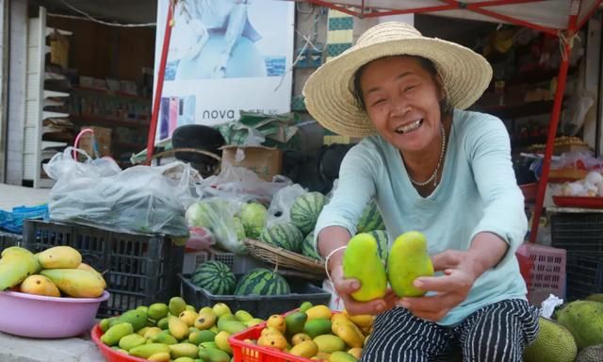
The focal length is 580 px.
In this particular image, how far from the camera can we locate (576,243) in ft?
13.7

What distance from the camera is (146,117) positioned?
11039mm

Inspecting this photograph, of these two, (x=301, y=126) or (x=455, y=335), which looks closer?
(x=455, y=335)

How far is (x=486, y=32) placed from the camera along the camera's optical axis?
23.0ft

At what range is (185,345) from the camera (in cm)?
244

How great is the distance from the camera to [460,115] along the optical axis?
204 cm

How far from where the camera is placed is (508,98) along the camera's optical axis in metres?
7.13

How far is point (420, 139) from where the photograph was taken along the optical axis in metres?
1.84

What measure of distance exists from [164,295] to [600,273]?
2775mm

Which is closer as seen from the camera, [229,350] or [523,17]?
[229,350]

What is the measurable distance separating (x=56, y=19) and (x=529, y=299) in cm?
898

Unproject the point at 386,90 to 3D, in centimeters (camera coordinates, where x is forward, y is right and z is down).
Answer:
(185, 27, -29)

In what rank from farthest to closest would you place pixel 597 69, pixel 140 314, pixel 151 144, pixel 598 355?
pixel 597 69
pixel 151 144
pixel 140 314
pixel 598 355

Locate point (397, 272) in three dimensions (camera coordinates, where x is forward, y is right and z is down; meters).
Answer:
(1.44, 0.24, 0.23)

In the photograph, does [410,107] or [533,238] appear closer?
[410,107]

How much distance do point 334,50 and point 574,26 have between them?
243cm

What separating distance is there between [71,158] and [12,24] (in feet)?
19.4

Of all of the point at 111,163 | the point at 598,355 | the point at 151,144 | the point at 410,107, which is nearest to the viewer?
the point at 410,107

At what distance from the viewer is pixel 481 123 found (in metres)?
1.92

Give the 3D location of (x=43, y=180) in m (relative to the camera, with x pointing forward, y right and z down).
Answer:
(8.40, -3.73, -0.01)

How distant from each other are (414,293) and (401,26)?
3.10ft

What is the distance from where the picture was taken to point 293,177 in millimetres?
5688

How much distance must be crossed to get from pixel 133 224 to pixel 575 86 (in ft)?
15.6
